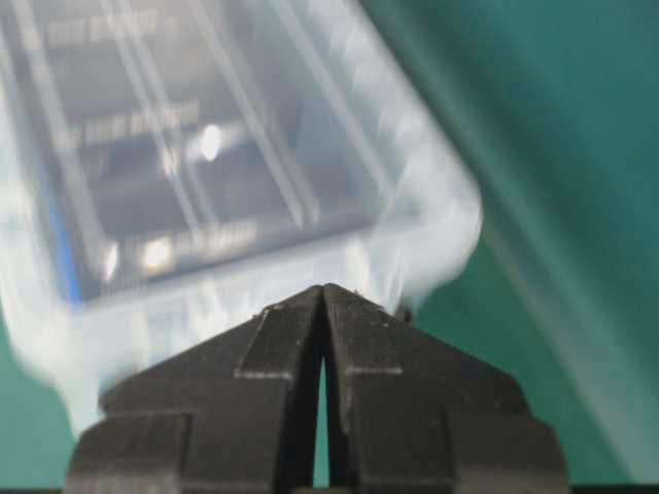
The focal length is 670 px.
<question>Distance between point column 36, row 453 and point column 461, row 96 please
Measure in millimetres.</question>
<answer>361 mm</answer>
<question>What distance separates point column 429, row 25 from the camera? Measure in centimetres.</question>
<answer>51.7 cm</answer>
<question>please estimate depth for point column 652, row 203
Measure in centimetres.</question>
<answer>37.6 cm</answer>
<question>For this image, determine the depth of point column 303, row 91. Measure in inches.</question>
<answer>16.3 in</answer>
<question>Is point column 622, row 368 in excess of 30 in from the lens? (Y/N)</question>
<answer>N</answer>
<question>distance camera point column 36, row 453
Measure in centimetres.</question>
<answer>35.5 cm</answer>
